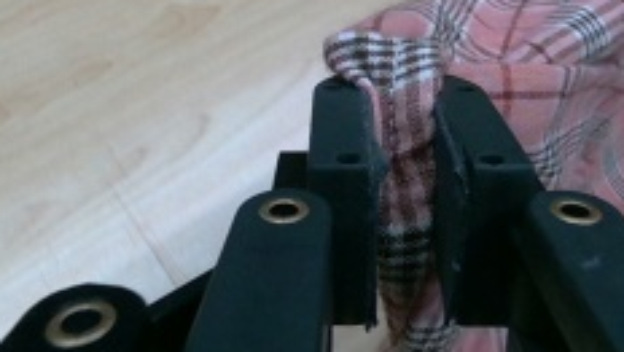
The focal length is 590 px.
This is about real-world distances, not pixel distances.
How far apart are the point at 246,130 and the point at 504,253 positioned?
0.695 ft

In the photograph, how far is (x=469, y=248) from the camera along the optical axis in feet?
0.276

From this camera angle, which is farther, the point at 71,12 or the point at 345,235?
the point at 71,12

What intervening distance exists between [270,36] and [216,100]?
5.2 centimetres

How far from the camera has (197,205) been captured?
263 millimetres

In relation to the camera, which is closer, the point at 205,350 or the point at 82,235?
the point at 205,350

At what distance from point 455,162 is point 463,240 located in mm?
11

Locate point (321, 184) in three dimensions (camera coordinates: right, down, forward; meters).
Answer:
(0.001, 0.001, 0.083)

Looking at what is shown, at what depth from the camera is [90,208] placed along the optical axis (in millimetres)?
260

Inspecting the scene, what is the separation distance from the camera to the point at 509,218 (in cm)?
8.1

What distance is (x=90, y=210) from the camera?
26.0 centimetres

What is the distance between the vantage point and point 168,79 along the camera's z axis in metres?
0.299

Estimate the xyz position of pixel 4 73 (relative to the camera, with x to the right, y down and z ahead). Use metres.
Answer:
(-0.154, -0.052, 0.297)

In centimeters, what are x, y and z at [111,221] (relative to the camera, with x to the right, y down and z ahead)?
(-8.5, 1.9, 25.7)

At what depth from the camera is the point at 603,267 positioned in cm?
6.5

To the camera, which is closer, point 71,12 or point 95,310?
point 95,310

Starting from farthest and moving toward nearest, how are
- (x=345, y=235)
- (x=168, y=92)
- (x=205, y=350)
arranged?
1. (x=168, y=92)
2. (x=345, y=235)
3. (x=205, y=350)

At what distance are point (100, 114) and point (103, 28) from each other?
0.194ft

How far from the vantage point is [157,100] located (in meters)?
0.292

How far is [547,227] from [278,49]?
0.257 metres

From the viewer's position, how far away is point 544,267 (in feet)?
0.229

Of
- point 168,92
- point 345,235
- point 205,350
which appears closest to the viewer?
point 205,350

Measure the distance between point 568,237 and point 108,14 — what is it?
1.000 feet
